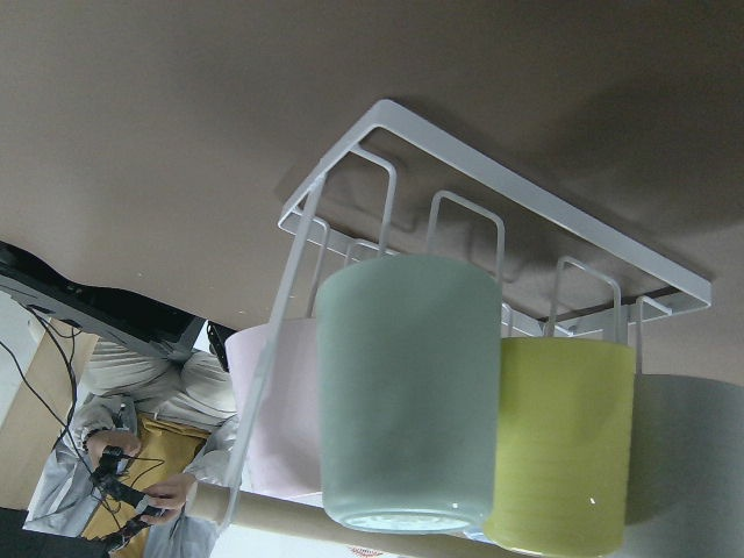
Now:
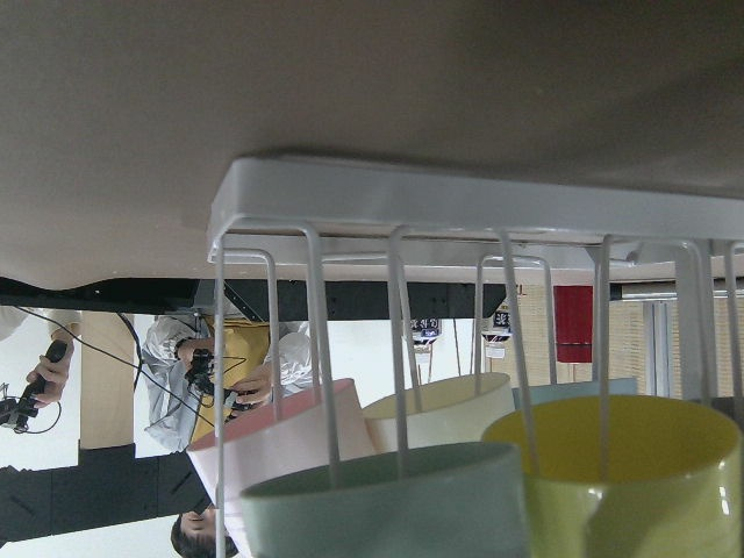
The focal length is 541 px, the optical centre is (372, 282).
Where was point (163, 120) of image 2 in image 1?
[368, 51]
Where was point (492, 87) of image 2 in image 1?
[533, 68]
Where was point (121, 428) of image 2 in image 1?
[21, 489]
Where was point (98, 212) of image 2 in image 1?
[236, 150]
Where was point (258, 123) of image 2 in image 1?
[411, 69]
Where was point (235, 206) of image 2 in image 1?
[372, 121]
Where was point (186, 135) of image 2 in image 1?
[368, 69]
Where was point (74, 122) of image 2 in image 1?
[324, 39]
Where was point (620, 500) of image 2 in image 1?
[557, 349]
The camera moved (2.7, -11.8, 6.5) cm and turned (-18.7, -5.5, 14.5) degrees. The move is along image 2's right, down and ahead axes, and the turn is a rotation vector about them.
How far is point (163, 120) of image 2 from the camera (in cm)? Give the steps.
In image 1: (368, 51)
Lens distortion: small
Corrected for the turn = (368, 51) rotated by (18.7, 5.5, -14.5) degrees = (328, -195)
Parallax in y = -195 - 120 = -315 px
Pixels from centre = -195 - 282 = -477 px
Depth = (focal length * move down - pixels from centre * move ahead) / parallax = (541 * (-11.8) - (-477) * 6.5) / (-315) = (-6383.8 - (-3100.5)) / (-315) = -3283.3 / (-315) = 10.4 cm
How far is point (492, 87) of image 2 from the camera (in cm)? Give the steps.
In image 1: (533, 68)
Lens distortion: small
Corrected for the turn = (533, 68) rotated by (18.7, 5.5, -14.5) degrees = (535, -243)
Parallax in y = -243 - 87 = -330 px
Pixels from centre = -243 - 282 = -525 px
Depth = (focal length * move down - pixels from centre * move ahead) / parallax = (541 * (-11.8) - (-525) * 6.5) / (-330) = (-6383.8 - (-3412.5)) / (-330) = -2971.3 / (-330) = 9.0 cm
